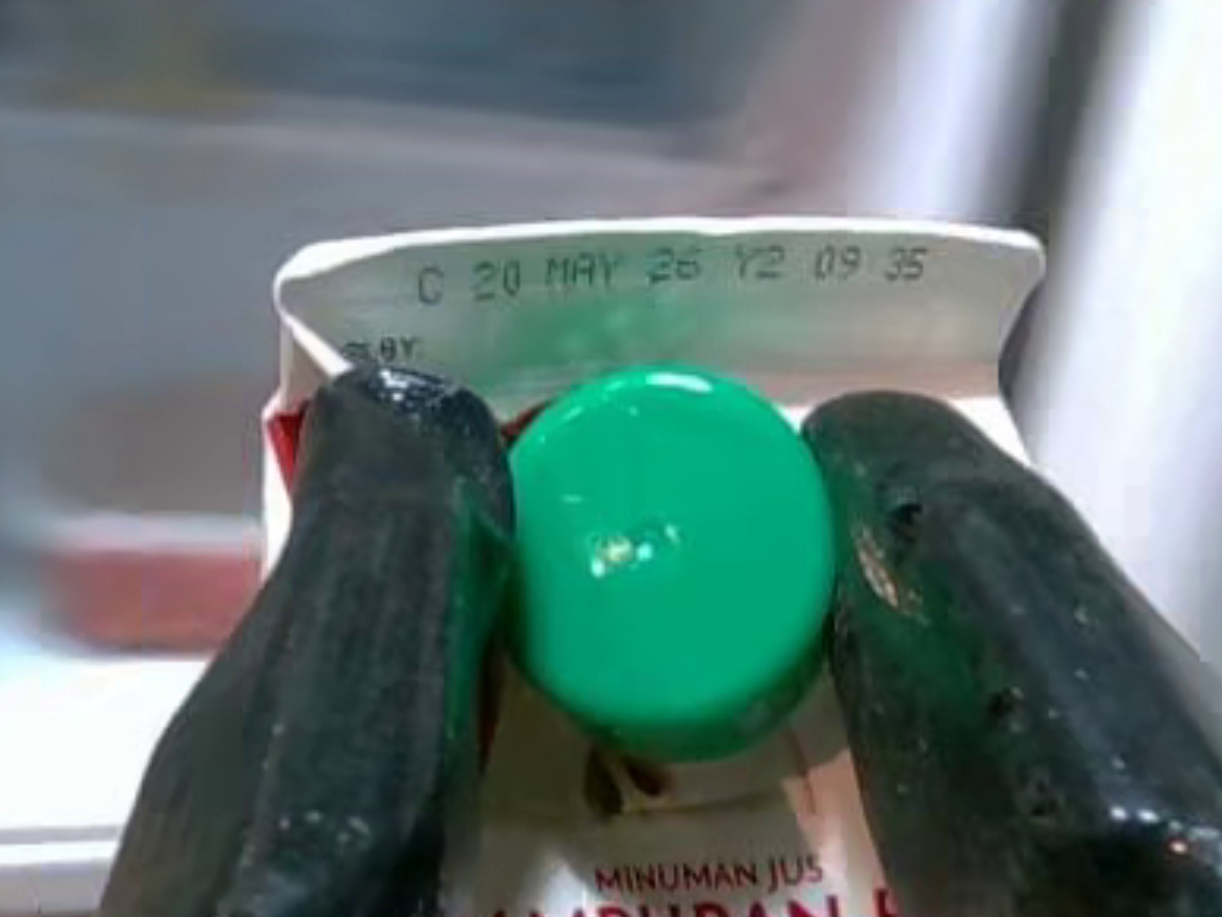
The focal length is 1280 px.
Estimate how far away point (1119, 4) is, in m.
0.320
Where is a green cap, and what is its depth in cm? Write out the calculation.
Location: (675, 518)
Edge pixels: (672, 370), (672, 757)
Size in pixels = 757 - 370 = 387 px
Actual size ≈ 2.7 cm
Distance from the camera = focal length · actual size / size in pixels = 1280 · 2.7 / 387 = 8.9 cm
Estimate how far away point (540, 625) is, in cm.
8.8
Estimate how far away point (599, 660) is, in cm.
8.6
